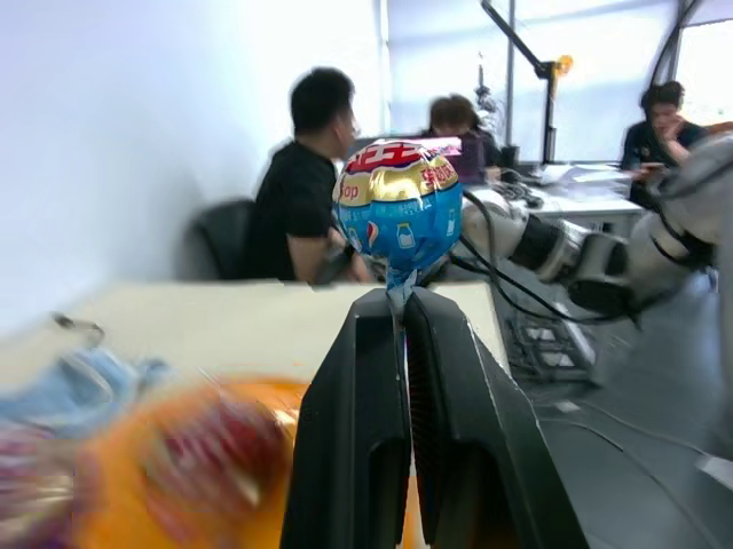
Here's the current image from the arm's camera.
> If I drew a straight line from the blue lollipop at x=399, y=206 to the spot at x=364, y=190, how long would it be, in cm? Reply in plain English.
Just about 0.9 centimeters.
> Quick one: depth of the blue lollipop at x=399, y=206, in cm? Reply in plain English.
9.3 centimeters from the camera.
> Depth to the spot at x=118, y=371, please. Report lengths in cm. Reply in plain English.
The camera is 55.8 centimeters from the spot at x=118, y=371.
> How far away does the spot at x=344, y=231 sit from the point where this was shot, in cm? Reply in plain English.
I'd estimate 10.2 centimeters.
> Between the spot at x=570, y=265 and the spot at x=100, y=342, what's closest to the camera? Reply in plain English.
Pretty sure it's the spot at x=570, y=265.
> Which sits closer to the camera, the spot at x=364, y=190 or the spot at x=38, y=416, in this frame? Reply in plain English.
The spot at x=364, y=190.
